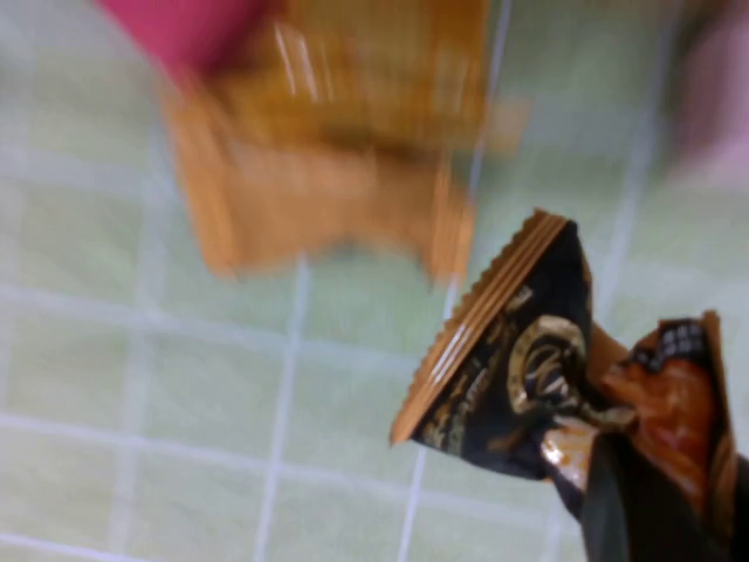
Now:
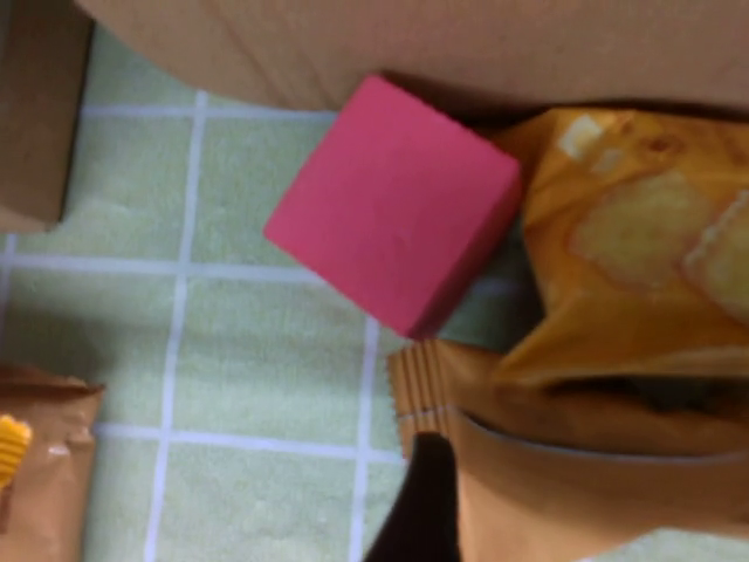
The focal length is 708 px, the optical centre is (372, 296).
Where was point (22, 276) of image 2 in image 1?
out of view
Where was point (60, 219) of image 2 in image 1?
out of view
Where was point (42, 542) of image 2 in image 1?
out of view
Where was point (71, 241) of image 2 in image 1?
out of view
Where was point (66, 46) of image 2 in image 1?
out of view
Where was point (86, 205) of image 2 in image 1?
out of view
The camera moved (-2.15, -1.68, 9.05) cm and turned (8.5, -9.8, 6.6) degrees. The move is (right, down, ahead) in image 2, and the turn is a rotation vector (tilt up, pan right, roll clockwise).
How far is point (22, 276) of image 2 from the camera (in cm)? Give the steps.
Same point in image 1: out of view, so can't triangulate
Depth by eye ≈ 19.3 cm
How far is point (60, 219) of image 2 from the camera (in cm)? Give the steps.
Same point in image 1: out of view, so can't triangulate
Depth by eye ≈ 19.4 cm
